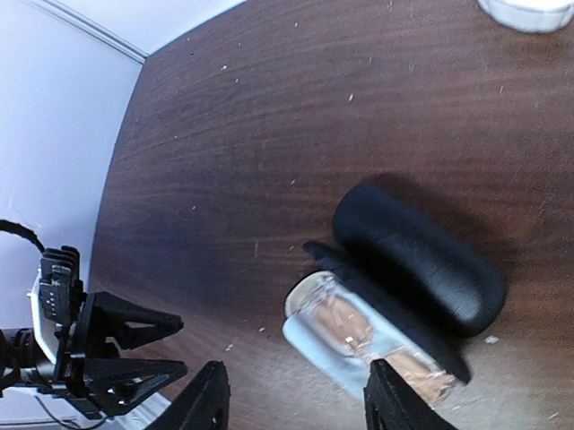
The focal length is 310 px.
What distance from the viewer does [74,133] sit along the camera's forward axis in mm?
591

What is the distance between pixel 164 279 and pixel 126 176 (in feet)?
0.889

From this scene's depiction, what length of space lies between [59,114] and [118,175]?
9.48 inches

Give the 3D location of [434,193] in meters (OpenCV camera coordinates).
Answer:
(0.124, -0.017, 0.244)

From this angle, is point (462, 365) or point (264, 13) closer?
point (462, 365)

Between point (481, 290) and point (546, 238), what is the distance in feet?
0.260

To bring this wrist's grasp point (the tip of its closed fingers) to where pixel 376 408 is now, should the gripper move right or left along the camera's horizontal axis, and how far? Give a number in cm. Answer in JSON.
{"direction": "right", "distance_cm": 2.5}

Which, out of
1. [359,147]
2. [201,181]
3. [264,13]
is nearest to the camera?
[359,147]

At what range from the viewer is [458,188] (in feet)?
0.766

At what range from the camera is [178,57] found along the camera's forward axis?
0.566 m

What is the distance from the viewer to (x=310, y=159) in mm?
322

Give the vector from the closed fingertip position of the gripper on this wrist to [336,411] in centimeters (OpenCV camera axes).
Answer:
(4.1, 13.2, 14.9)

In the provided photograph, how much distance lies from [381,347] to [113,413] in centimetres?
22.9

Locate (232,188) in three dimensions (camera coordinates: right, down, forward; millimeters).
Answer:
(-73, -30, 373)

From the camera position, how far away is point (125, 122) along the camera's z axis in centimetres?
63.1

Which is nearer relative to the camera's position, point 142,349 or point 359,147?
point 359,147

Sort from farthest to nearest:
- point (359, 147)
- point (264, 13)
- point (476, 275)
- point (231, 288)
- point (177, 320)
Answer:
point (264, 13) > point (231, 288) > point (359, 147) > point (177, 320) > point (476, 275)

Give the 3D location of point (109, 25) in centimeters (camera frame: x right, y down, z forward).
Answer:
(-46.9, -48.4, 58.5)

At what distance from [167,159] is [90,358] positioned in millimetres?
367

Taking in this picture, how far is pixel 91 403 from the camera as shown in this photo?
0.169 metres

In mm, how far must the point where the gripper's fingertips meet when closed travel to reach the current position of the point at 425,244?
153

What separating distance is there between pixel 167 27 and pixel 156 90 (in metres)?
0.191

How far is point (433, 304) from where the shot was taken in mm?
195

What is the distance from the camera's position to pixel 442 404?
19.6 cm

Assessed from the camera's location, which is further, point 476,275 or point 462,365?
point 476,275

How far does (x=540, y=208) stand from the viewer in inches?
7.49

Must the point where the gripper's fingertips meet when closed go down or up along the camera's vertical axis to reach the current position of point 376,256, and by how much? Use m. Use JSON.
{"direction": "up", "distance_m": 0.020}
